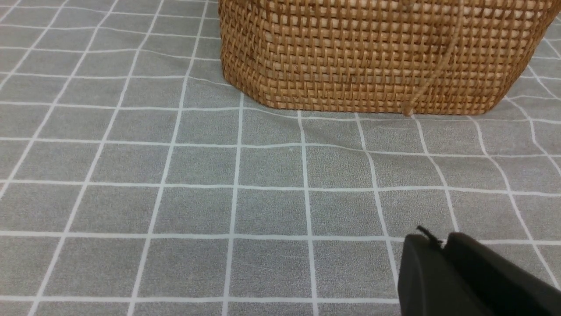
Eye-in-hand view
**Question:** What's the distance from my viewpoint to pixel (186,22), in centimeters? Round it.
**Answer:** 42cm.

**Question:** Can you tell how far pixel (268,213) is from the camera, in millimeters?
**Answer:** 258mm.

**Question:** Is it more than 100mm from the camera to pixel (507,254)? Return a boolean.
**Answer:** True

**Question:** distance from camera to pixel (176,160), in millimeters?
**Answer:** 284mm.

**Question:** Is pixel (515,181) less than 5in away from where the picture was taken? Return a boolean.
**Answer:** False

